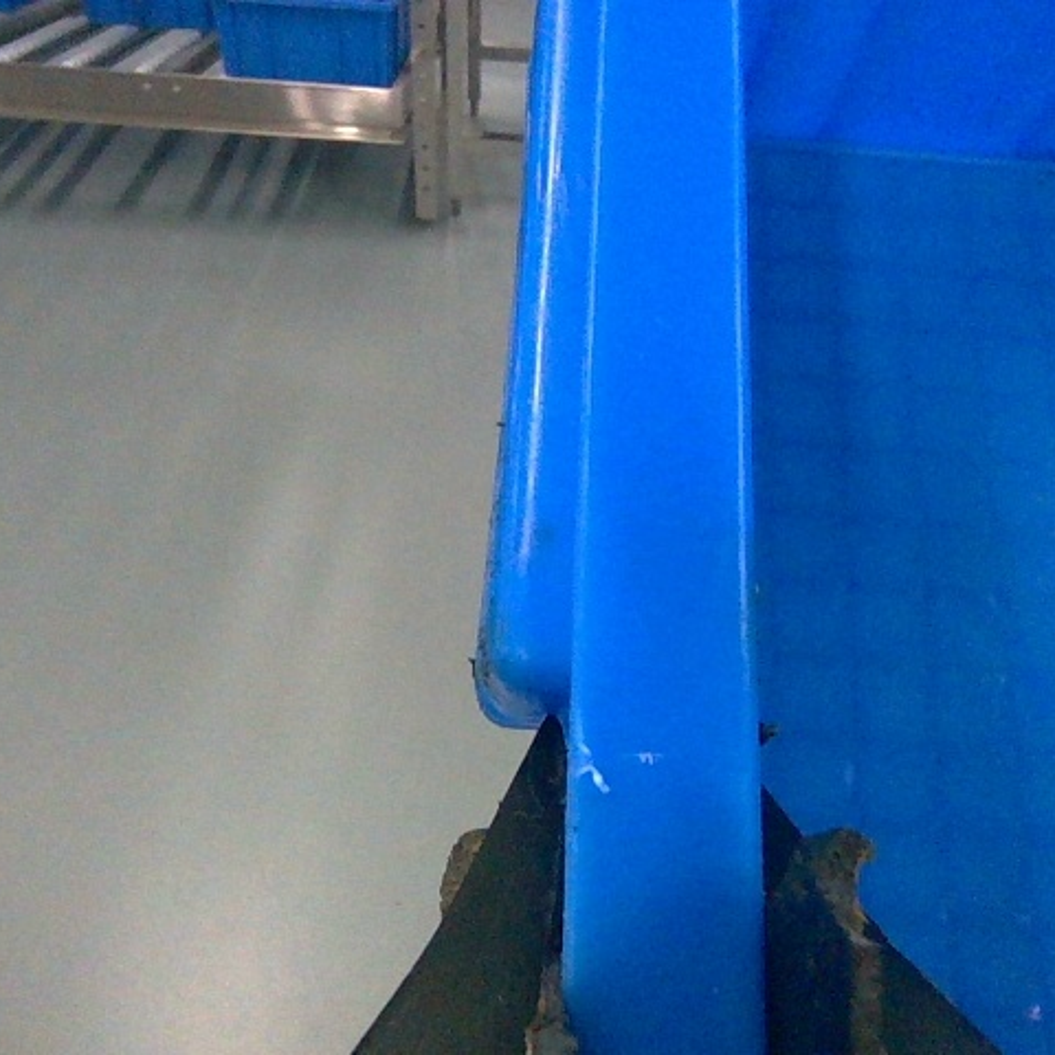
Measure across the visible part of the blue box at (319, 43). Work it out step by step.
Real size ≈ 33.3 cm
Edge pixels: (223, 43), (407, 43)
Size in pixels = 407 − 223 = 184 px
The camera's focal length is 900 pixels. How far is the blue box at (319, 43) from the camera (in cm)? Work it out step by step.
Depth = focal length × real size ÷ size in pixels = 900 × 33.3 ÷ 184 = 162.9 cm
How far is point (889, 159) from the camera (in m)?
0.28
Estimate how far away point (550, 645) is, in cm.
7.4
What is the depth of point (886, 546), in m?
0.24
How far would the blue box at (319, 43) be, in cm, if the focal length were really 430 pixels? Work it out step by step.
Depth = focal length × real size ÷ size in pixels = 430 × 33.3 ÷ 184 = 77.8 cm
